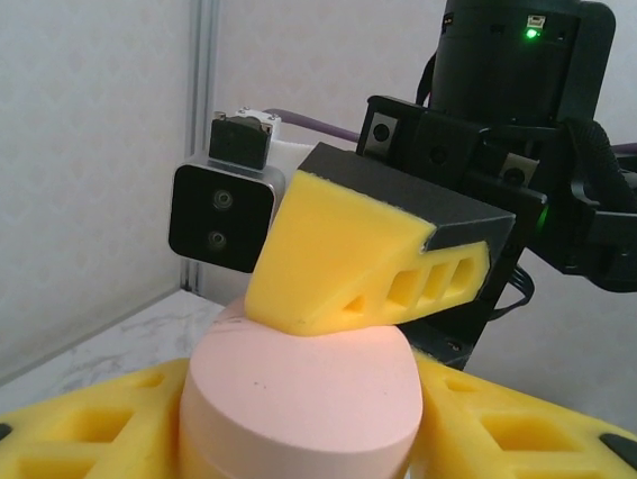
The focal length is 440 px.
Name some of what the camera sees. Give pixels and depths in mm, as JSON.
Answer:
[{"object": "peach-pink charging case", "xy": [297, 414], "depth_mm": 58}]

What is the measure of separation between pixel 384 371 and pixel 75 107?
0.640 m

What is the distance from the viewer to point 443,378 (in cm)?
7.6

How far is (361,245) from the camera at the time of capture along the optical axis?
8.8 centimetres

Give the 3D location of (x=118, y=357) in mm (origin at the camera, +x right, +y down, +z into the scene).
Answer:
(-303, 178, 645)

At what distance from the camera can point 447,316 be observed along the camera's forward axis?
0.464 ft

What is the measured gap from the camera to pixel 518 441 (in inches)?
2.61

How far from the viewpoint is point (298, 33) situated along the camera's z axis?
27.70 inches

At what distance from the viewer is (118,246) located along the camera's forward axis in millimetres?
721

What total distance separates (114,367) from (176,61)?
500 mm

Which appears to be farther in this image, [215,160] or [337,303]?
[215,160]

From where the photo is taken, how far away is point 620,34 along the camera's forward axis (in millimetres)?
551

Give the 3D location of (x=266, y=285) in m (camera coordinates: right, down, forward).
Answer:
(-0.010, 0.009, 0.088)

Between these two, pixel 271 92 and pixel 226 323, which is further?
pixel 271 92

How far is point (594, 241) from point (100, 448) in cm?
20.2

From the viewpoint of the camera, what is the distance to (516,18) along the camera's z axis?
176 millimetres

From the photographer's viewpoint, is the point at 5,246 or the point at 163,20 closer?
the point at 5,246
